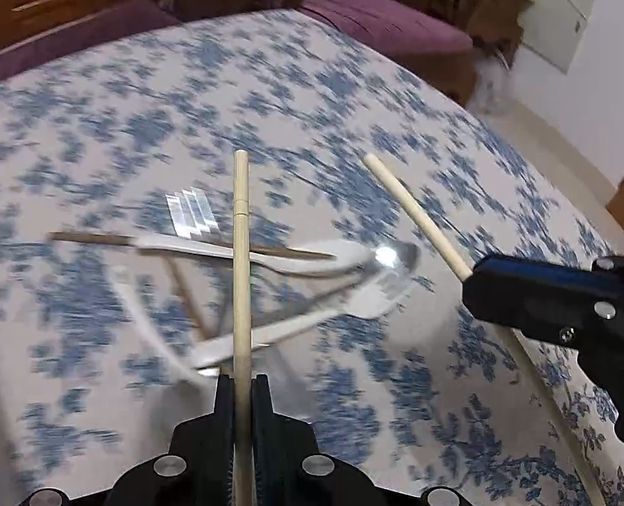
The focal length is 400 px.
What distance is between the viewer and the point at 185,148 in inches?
13.39

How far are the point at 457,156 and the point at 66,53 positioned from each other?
0.842 m

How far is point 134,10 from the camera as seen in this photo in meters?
0.871

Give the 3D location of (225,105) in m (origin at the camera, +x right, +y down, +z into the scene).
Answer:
(-0.086, -0.157, 0.395)

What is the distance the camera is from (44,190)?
0.943 ft

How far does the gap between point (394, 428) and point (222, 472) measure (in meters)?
0.163

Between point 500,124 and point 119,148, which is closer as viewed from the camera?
point 119,148

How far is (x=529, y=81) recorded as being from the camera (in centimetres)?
148.4

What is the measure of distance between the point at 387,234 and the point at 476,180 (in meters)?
0.142

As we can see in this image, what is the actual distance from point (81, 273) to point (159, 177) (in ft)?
0.356

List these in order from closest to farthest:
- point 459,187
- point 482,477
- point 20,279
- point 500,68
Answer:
point 482,477 < point 20,279 < point 459,187 < point 500,68

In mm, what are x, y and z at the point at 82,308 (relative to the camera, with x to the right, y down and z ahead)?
(-147, 34, 227)

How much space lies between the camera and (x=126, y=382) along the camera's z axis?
203 millimetres

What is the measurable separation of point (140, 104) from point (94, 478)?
36.4cm

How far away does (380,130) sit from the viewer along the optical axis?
0.403 metres

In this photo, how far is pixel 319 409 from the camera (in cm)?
21.4

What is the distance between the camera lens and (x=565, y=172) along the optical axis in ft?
4.726

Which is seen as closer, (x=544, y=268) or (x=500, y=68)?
(x=544, y=268)

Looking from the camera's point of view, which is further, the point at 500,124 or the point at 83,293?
the point at 500,124

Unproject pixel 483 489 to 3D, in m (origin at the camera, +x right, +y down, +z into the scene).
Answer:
(0.110, 0.136, 0.195)

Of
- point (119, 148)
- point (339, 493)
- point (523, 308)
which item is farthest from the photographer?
point (119, 148)

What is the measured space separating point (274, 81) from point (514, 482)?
45.0cm

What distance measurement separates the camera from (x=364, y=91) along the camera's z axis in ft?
1.496
